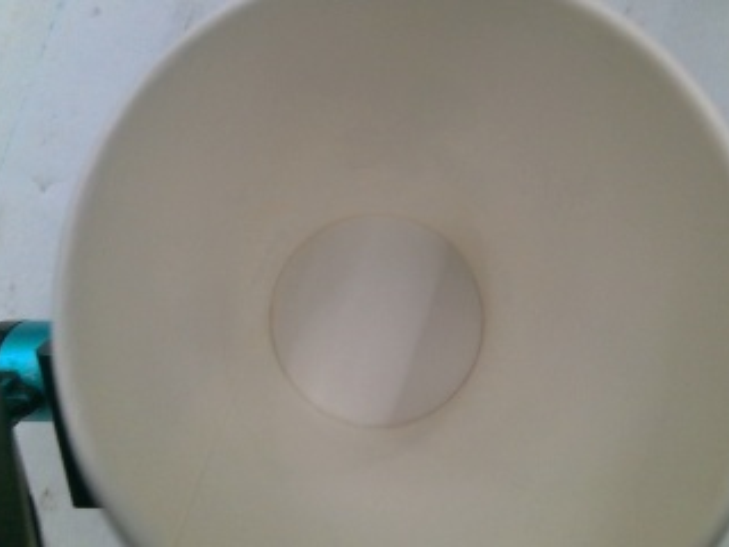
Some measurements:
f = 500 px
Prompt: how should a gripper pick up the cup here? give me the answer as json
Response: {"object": "cup", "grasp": "pinch the rim or wall from the side", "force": "gentle", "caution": "squeezing too hard could dent it or tip it over"}

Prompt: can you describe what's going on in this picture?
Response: the camera is looking straight down into a pale, off-white cup that fills most of the view. a teal and black part, probably from the gripper, pokes in at the left edge. the surface behind it is light coloured with a few small marks.

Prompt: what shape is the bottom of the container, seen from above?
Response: round, like a circle

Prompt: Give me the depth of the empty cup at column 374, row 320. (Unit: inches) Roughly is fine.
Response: 5

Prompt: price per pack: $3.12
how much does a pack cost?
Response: $3.12

